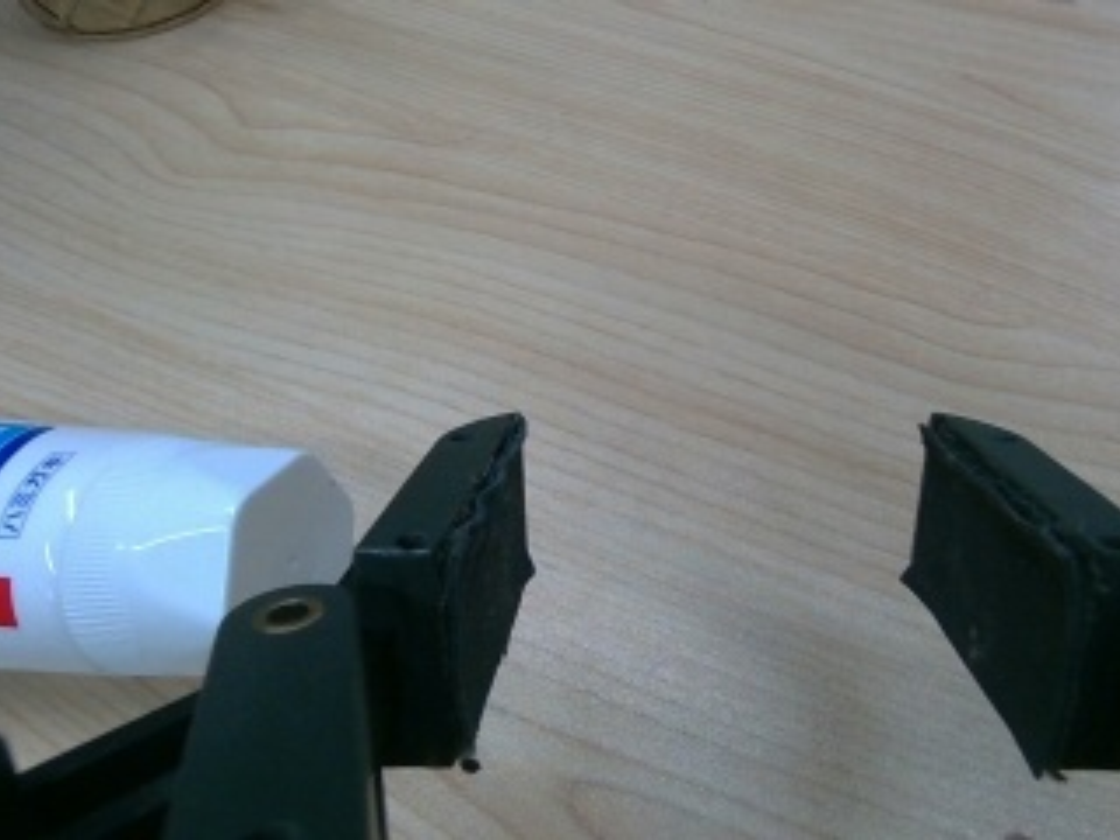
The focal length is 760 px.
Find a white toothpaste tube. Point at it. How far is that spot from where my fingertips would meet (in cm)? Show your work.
Where the fingertips would meet: pixel (716, 463), depth ≈ 11.2 cm
White toothpaste tube: pixel (99, 533), depth ≈ 10.8 cm
Ahead = object depth − fingertip depth = 10.8 − 11.2 = -0.4 cm
Right of the fingertips ≈ -8.9 cm
Down from the fingertips ≈ 1.0 cm
Distance = √(ahead² + right² + down²) = √((-0.4)² + (-8.9)² + 1.0²) = 9.0 cm
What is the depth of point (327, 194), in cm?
20.5
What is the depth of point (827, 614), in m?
0.139
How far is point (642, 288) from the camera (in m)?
0.184
